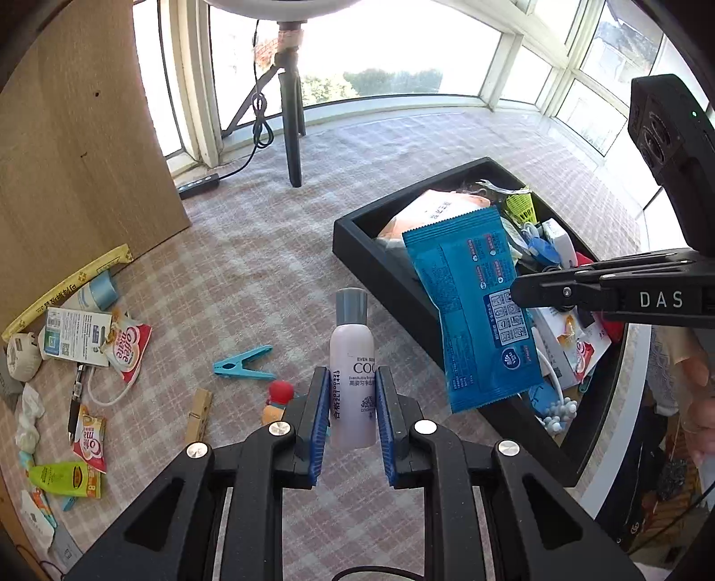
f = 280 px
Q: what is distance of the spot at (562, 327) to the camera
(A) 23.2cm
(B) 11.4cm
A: (A)
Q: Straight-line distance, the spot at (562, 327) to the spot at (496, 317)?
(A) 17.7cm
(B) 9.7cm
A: (A)
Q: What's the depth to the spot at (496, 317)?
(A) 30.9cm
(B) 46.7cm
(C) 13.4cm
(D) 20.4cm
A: (C)
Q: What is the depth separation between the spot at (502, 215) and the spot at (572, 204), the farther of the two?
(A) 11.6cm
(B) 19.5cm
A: (A)
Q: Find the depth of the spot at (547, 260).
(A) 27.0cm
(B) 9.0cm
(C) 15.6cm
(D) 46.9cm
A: (A)
